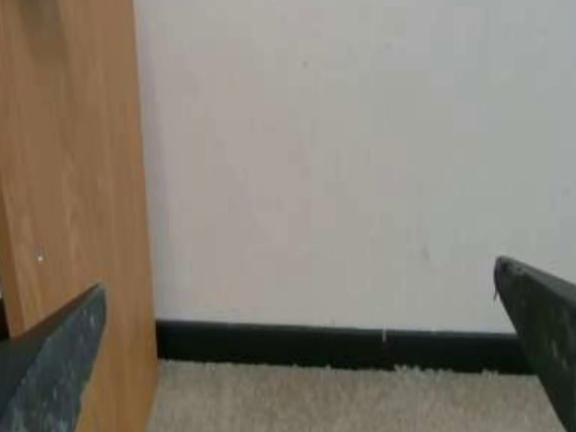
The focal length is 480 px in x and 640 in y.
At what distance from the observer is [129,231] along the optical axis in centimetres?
57.4

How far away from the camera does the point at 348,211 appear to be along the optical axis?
70.1 cm

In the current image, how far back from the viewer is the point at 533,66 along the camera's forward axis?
0.66 meters

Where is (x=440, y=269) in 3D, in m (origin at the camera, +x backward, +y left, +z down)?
(-0.733, -0.226, 0.060)

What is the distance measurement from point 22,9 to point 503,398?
734 millimetres

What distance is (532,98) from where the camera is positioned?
2.187 ft

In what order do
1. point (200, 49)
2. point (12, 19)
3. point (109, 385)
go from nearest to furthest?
point (12, 19)
point (109, 385)
point (200, 49)

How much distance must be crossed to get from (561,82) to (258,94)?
403 millimetres

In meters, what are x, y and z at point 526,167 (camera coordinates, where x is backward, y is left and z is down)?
(-0.694, -0.332, -0.050)

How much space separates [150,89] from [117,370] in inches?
10.91

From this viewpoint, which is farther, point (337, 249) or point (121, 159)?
point (337, 249)

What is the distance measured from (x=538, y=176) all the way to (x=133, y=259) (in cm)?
56.0

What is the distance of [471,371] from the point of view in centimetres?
78.4

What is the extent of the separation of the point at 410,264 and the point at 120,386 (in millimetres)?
429

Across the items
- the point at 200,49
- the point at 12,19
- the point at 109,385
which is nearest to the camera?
the point at 12,19

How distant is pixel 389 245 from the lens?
0.72 meters

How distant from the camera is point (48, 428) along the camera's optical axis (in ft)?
0.29

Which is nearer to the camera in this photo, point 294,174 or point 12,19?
point 12,19

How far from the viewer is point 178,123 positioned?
0.65 m

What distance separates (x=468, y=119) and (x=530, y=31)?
10.8 centimetres

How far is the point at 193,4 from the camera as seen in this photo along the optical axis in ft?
2.01

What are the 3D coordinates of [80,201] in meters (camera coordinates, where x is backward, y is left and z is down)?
(-0.422, 0.184, -0.010)
